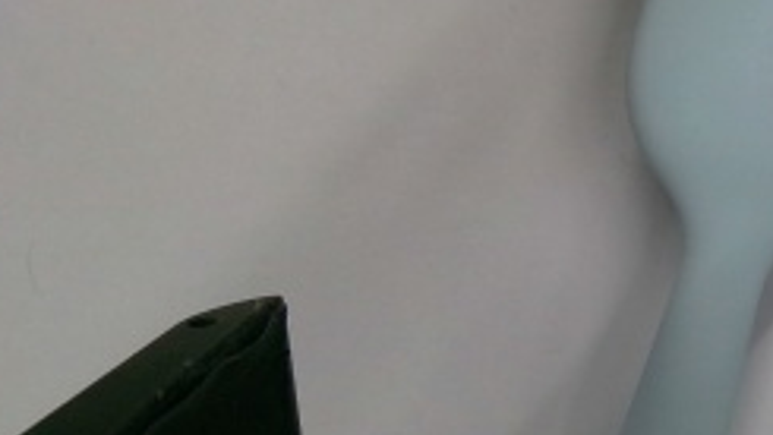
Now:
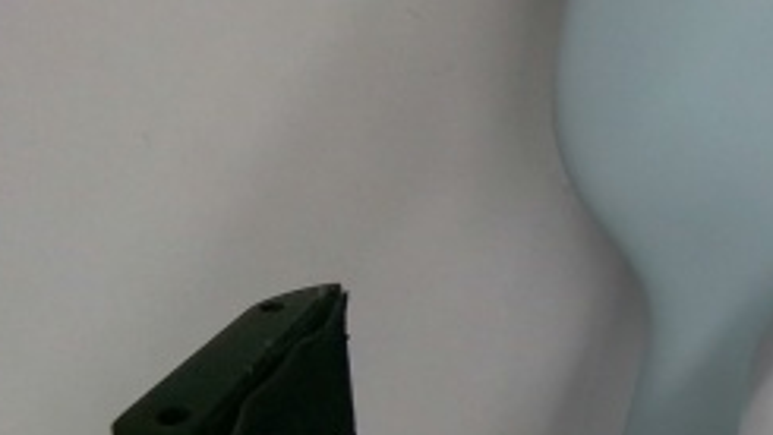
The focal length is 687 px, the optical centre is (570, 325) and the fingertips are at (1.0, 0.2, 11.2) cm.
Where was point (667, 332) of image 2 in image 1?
[698, 260]
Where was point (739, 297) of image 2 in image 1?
[758, 235]
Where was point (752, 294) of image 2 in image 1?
[768, 234]
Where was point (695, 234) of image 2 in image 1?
[728, 180]
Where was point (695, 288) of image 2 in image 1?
[724, 224]
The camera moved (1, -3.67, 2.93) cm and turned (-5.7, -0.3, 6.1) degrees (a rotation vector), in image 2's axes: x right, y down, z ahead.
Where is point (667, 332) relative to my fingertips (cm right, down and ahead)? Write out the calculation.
Same point in image 1: (698, 260)
Lens distortion: small
With the camera's turn undone = (698, 260) rotated by (5.7, 0.3, -6.1) degrees = (692, 176)
Shift in y = 176 - 332 = -156 px
Pixels from centre = 176 - 325 = -149 px
Depth = (focal length × move down - pixels from centre × move ahead) / shift = (687 × (-3.67) - (-149) × 2.93) / (-156) = (-2521.29 - (-436.57)) / (-156) = -2084.72 / (-156) = 13.4 cm
Right of the camera = (x - centre x) × depth / focal length = (667 - 570) × 13.4 / 687 = 1.9 cm
Down from the camera = (y - centre y) × depth / focal length = (332 - 325) × 13.4 / 687 = 0.1 cm
From the fingertips = (right, down, depth) - fingertips = (1.9, 0.1, 13.4) - (1.0, 0.2, 11.2) = (0.9, -0.1, 2.2) cm
If I closed now, would that point be between the fingertips? no
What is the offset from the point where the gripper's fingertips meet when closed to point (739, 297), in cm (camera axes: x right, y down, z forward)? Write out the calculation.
Same point in image 1: (758, 235)
Lens distortion: small
With the camera's turn undone = (758, 235) rotated by (5.7, 0.3, -6.1) degrees = (751, 144)
Shift in y = 144 - 297 = -153 px
Pixels from centre = 144 - 325 = -181 px
Depth = (focal length × move down - pixels from centre × move ahead) / shift = (687 × (-3.67) - (-181) × 2.93) / (-153) = (-2521.29 - (-530.33)) / (-153) = -1990.96 / (-153) = 13.0 cm
Right of the camera = (x - centre x) × depth / focal length = (739 - 570) × 13.0 / 687 = 3.2 cm
Down from the camera = (y - centre y) × depth / focal length = (297 - 325) × 13.0 / 687 = -0.5 cm
From the fingertips = (right, down, depth) - fingertips = (3.2, -0.5, 13.0) - (1.0, 0.2, 11.2) = (2.2, -0.7, 1.8) cm
If I closed now, would that point be between the fingertips? no
